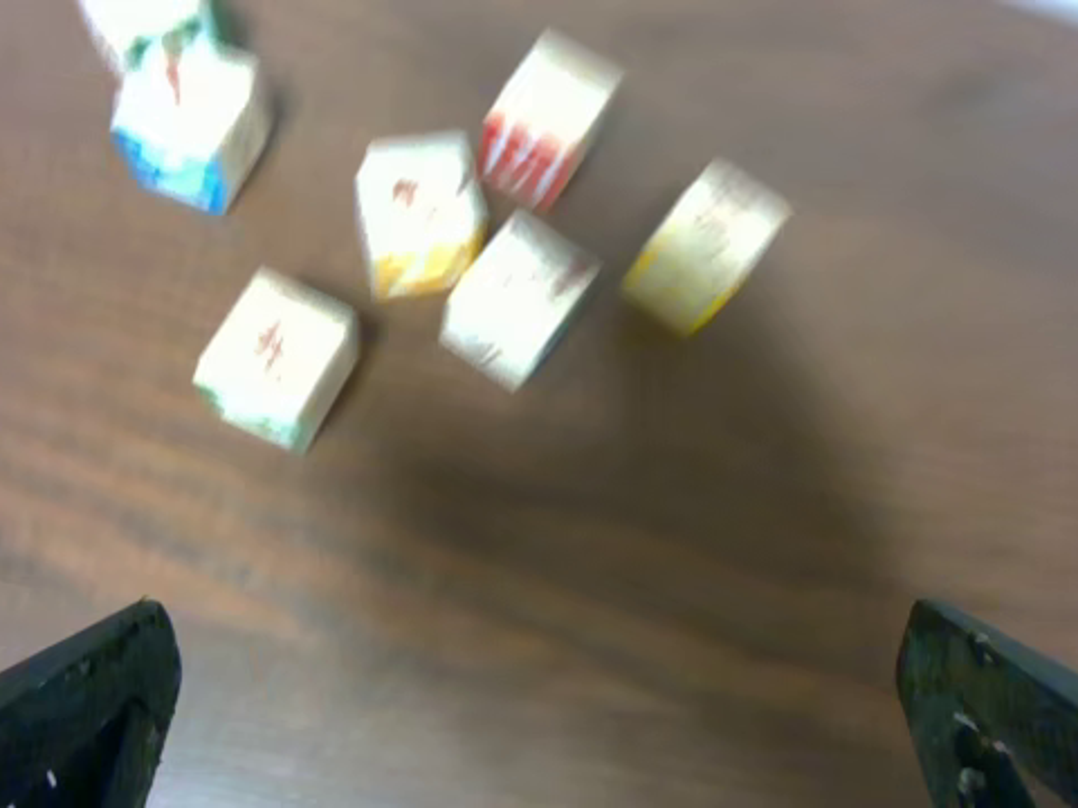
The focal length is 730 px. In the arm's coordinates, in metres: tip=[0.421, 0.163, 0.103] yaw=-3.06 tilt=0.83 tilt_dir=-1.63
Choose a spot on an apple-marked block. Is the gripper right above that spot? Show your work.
Apple-marked block: at (519, 292)
Spot straight below the gripper: (461, 684)
Offset right in the image ≈ 0.010 m
Offset up in the image ≈ 0.103 m
Image right, in the arm's axes = (cos(yaw), sin(yaw)) = (cos(-3.06), sin(-3.06)) = (-0.997, -0.082)
Image up, in the arm's axes = (-sin(yaw), cos(yaw)) = (0.082, -0.997)
Move = offset right × image right + offset up × image up = 0.010 × (-0.997, -0.082) + 0.103 × (0.082, -0.997) = (-0.002, -0.104) m
New position = tip + move = (0.421, 0.163) + (-0.002, -0.104) = (0.419, 0.059) m
Distance to move = √((-0.002)² + (-0.104)²) = 0.104 m
Lined up (within 0.02 m)? 0.104 ≥ 0.02, so no
